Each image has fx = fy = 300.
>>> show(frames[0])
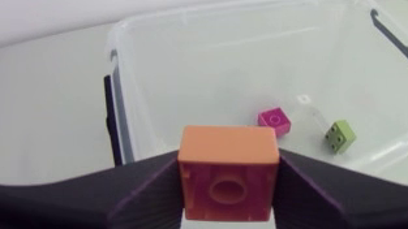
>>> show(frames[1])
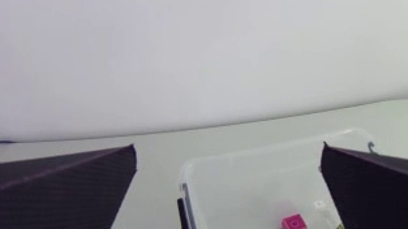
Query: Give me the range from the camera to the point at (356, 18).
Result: 59.5cm
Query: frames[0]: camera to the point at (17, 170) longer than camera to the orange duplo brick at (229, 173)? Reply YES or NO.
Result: YES
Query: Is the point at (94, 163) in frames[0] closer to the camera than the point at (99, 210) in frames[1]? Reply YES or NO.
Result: NO
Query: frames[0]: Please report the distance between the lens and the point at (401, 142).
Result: 16.5cm
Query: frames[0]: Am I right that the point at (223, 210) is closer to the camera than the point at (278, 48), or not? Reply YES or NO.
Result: YES
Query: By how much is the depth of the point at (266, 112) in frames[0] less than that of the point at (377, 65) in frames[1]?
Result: 31.8cm
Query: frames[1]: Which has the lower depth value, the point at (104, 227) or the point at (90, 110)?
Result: The point at (104, 227)
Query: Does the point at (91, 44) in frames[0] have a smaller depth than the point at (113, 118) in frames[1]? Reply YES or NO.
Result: YES
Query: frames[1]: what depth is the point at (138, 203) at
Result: 53.0cm
